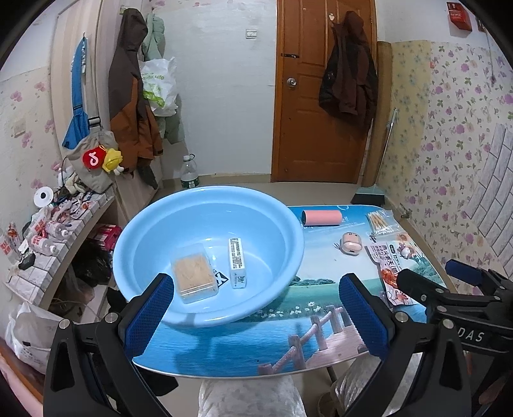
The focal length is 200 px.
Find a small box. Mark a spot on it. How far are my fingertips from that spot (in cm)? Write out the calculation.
Where the fingertips would meet: pixel (255, 268), depth ≈ 13.1 cm
Small box: pixel (237, 265), depth ≈ 25.8 cm
Forward = object depth - fingertip depth = 25.8 - 13.1 = 12.7 cm
Right of the fingertips ≈ -2.4 cm
Down from the fingertips ≈ 3.0 cm
Straight-line distance = √(forward² + right² + down²) = √(12.7² + (-2.4)² + 3.0²) = 13.3 cm
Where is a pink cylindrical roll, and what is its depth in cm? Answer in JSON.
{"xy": [310, 217], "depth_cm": 39.8}
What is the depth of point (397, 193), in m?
1.312
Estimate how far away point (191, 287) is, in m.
0.263
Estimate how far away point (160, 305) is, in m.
0.087
